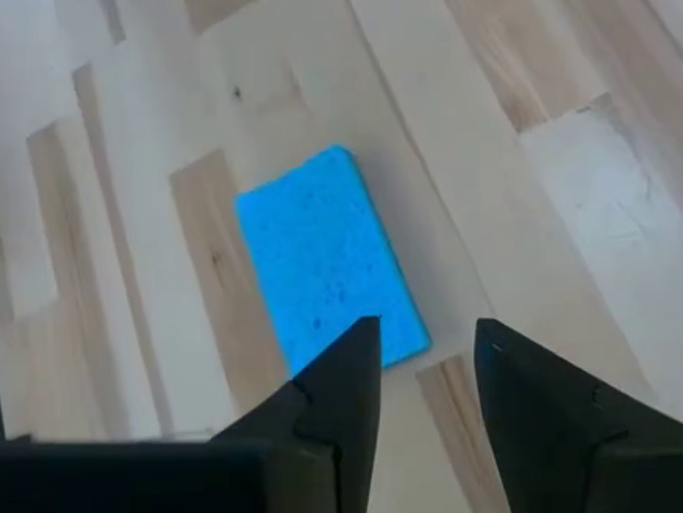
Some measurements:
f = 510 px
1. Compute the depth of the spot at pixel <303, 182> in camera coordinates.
Approx. 244 mm.
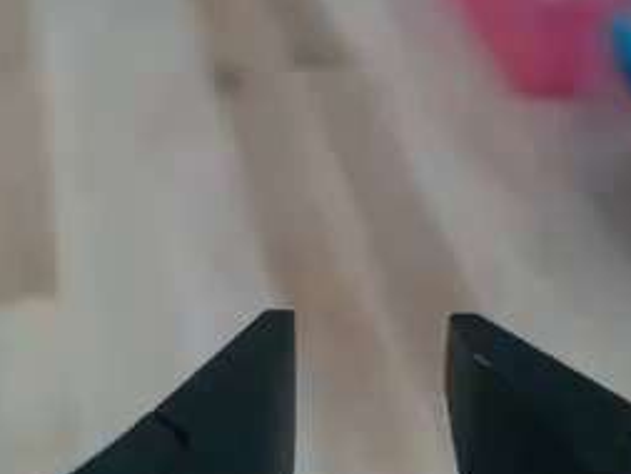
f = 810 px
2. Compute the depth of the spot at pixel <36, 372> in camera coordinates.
Approx. 329 mm.
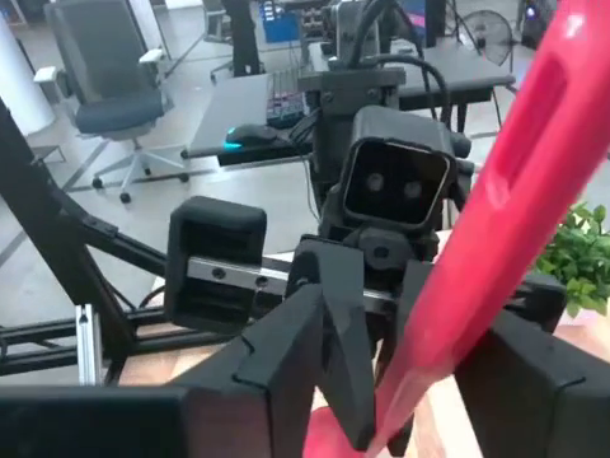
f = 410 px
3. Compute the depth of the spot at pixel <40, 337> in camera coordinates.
Approx. 671 mm.
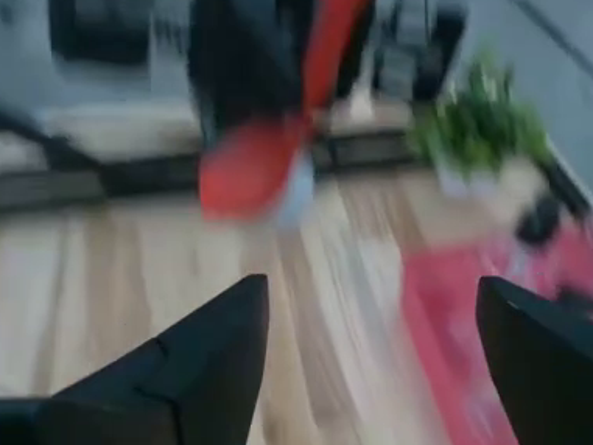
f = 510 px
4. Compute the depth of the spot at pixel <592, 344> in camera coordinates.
Approx. 70 mm.
